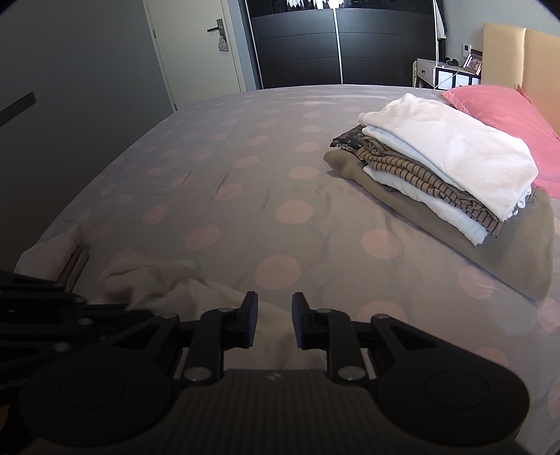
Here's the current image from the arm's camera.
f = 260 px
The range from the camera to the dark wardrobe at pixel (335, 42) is one hundred eighty-eight centimetres.
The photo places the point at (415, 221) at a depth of forty-four centimetres.
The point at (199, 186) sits sixty-six centimetres from the camera.
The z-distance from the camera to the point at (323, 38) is one hundred eighty-eight centimetres.
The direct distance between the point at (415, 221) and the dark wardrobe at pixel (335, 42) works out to two hundred twenty-eight centimetres.
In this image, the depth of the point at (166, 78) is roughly two hundred thirty-six centimetres.
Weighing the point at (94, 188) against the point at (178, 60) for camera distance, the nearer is the point at (94, 188).
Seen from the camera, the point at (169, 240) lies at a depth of fifty-two centimetres.
